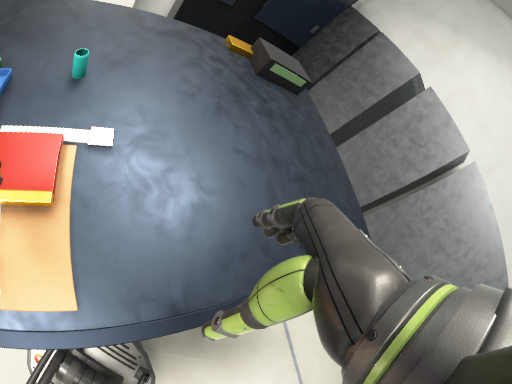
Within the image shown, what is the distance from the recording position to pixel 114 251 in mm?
243

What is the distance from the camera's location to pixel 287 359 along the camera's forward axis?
1168 mm

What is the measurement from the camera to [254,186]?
0.464 m

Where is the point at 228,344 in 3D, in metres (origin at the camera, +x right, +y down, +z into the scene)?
(-0.156, 0.864, 1.009)

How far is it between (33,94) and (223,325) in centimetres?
46.9

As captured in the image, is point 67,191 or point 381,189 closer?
point 67,191

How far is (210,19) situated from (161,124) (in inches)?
64.25

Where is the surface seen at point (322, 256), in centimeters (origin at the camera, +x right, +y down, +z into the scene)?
(3.0, 2.9, 9.0)

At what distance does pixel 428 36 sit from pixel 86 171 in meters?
2.669

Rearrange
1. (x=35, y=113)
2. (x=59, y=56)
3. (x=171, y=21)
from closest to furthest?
(x=35, y=113) < (x=59, y=56) < (x=171, y=21)

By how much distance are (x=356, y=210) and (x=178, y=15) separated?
1.835 metres

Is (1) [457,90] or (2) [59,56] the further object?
(1) [457,90]

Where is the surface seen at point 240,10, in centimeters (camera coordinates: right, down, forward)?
(-14.3, -167.6, 150.3)

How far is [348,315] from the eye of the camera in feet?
0.202

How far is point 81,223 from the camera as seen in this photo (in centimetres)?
22.5

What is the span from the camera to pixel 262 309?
0.100 m

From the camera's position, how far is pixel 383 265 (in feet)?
0.232

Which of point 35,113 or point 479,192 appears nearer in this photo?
point 35,113

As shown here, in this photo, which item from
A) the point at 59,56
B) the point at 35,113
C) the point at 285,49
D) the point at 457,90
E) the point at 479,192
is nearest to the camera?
the point at 35,113

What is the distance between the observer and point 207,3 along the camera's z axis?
3.962 ft

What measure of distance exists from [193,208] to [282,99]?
580 mm

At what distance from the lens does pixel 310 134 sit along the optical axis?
2.501ft

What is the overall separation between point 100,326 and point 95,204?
0.168 m
